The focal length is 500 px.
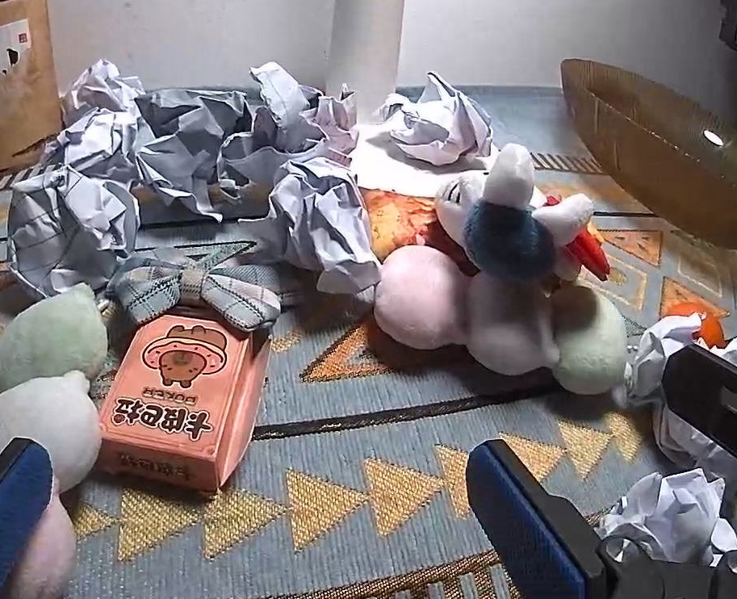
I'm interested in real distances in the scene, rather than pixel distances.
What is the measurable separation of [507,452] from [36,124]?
33.2cm

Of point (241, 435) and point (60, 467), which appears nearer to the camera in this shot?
point (60, 467)

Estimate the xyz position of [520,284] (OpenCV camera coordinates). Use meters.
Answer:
(0.061, -0.006, 0.192)

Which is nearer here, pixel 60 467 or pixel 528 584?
pixel 528 584

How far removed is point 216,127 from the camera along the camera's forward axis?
23.1cm

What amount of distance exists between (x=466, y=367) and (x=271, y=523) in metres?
0.101

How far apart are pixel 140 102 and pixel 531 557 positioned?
9.94 inches

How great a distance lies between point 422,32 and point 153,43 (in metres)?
0.221

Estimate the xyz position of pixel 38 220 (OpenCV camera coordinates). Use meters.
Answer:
(-0.131, -0.033, 0.166)

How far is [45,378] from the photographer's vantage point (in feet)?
0.404

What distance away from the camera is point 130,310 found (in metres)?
0.162

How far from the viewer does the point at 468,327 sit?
0.623 ft

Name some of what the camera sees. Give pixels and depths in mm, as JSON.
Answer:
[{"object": "pink box", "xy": [181, 407], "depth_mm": 141}, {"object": "pastel dumpling plush", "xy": [27, 407], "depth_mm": 111}, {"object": "plaid bow", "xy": [193, 298], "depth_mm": 178}]

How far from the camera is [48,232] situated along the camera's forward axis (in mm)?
170

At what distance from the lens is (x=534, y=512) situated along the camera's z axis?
0.086 metres

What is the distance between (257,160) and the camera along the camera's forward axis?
0.229 metres

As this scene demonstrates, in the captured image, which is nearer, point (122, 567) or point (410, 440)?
point (122, 567)

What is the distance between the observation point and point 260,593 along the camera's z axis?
121mm
